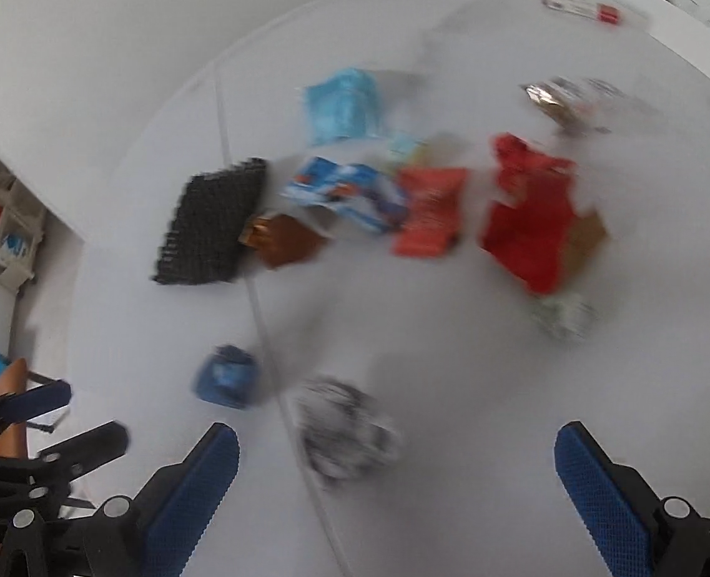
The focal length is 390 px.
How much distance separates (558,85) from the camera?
314 mm

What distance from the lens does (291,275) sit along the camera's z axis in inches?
12.06

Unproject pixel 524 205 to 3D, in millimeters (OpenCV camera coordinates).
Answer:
(117, -60, 247)

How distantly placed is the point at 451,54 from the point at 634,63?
27.5cm

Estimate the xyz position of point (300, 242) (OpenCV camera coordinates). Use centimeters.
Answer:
(-4.5, -3.7, 31.0)

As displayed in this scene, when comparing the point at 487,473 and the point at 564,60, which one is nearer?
the point at 487,473

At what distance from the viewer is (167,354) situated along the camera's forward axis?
301 millimetres

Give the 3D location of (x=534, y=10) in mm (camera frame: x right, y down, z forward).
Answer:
(289, -493, 483)

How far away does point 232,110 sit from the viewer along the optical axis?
1.539ft

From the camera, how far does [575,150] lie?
12.08 inches

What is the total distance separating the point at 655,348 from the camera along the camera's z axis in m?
0.207

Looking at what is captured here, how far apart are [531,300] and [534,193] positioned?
7.8cm

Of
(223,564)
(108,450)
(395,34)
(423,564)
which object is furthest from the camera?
(395,34)

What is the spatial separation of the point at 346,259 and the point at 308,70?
0.339 metres

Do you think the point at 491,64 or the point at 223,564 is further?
the point at 491,64

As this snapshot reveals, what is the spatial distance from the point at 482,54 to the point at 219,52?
35.68 inches

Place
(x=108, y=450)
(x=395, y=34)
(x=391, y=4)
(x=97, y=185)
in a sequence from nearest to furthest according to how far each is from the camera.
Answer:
(x=108, y=450)
(x=395, y=34)
(x=391, y=4)
(x=97, y=185)

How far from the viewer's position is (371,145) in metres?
0.361

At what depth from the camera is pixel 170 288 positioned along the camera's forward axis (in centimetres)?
33.6

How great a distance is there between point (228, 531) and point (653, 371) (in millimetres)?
318

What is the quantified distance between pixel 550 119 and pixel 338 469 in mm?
373

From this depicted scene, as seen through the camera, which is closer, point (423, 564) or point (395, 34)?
point (423, 564)

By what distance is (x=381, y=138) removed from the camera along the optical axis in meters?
0.363
